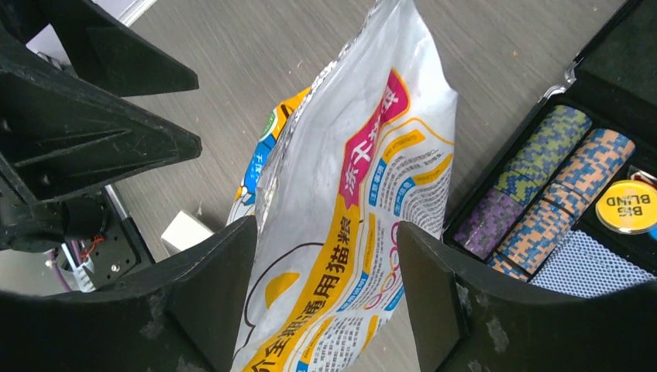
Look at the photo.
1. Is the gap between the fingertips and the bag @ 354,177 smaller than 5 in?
yes
